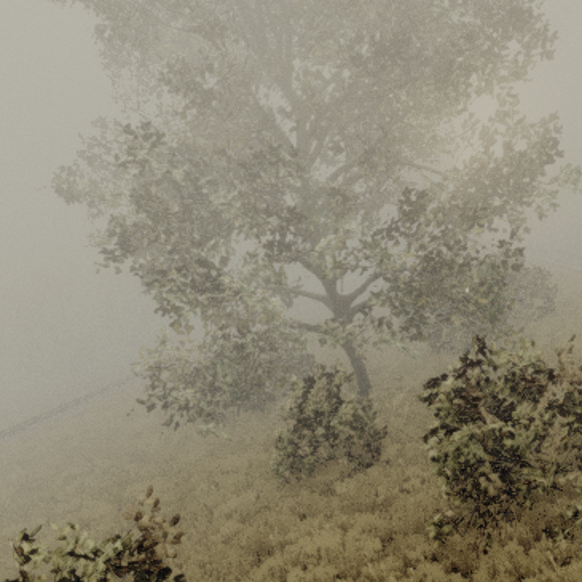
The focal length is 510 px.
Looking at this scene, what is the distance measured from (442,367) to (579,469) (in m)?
10.7

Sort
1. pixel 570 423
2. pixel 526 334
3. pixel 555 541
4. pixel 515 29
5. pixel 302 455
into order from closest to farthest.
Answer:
1. pixel 555 541
2. pixel 570 423
3. pixel 302 455
4. pixel 515 29
5. pixel 526 334

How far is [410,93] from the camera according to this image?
14.8m

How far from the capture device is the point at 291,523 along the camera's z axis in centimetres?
1022

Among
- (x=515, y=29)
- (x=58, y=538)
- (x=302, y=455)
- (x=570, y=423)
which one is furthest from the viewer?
(x=515, y=29)

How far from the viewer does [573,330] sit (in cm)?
1666

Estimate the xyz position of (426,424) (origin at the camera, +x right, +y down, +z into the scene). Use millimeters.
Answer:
(3694, 3655, 13109)

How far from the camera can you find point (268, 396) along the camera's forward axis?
67.7ft

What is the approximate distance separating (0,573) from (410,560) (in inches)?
390

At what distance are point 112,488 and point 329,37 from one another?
14.9 meters

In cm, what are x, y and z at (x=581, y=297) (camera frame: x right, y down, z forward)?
(1373, 29, 2266)

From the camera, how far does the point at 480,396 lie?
7101mm

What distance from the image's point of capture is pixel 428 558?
7398 millimetres

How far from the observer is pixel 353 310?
17390mm

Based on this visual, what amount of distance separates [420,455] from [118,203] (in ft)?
34.1

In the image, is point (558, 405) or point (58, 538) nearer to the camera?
point (58, 538)

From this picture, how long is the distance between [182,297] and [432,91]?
8.78 metres

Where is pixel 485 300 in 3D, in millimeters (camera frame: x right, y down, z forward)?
(4546, 244, 11454)

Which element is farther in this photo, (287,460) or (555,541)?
(287,460)

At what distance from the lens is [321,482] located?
38.1 feet

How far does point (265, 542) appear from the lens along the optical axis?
9698mm

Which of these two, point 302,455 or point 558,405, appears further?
point 302,455
